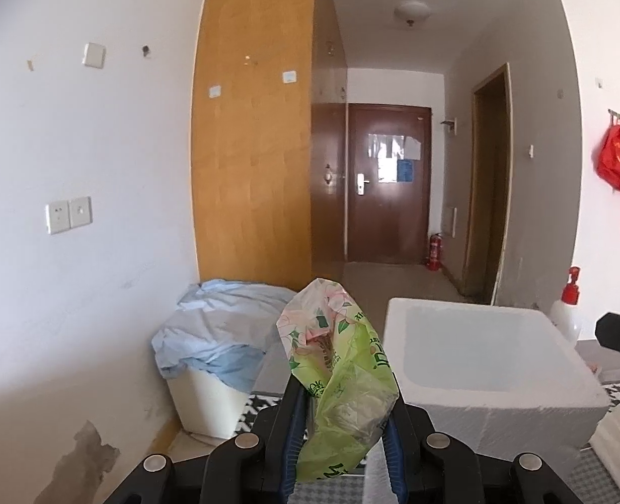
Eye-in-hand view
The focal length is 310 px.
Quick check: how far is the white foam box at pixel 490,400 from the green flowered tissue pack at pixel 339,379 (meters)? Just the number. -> 0.123
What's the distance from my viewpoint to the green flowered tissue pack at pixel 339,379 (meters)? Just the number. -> 0.094
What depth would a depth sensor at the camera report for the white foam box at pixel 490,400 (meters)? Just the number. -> 0.149
